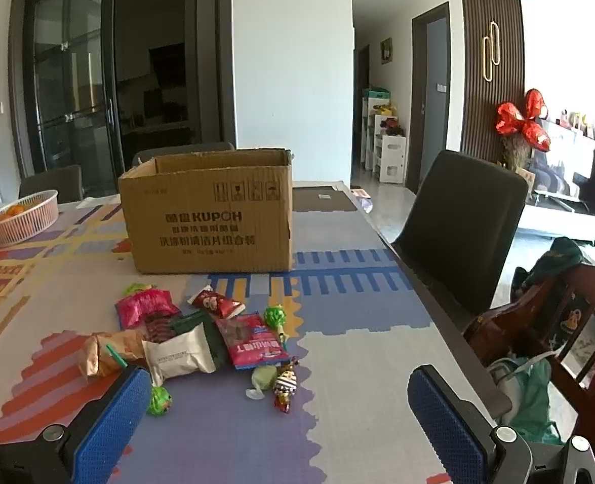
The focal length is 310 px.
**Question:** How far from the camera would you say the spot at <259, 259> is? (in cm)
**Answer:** Approximately 41.2 cm

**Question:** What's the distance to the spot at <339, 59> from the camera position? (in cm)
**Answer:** Approximately 135.2 cm

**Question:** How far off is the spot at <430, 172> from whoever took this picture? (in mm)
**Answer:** Approximately 876 mm

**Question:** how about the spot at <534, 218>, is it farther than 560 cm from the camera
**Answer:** No

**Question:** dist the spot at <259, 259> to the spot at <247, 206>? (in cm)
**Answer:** Approximately 7.7 cm

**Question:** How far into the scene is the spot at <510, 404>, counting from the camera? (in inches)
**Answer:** Approximately 8.3 in

